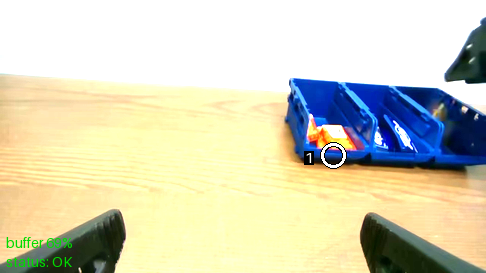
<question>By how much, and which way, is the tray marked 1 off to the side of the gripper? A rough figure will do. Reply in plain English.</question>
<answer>For the fingers to line up with the tray marked 1, the hand should shift 13 centimetres right.</answer>
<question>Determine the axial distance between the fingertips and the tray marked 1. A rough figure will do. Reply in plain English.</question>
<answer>The approach depth from the fingertips to the tray marked 1 is about 26 centimetres.</answer>
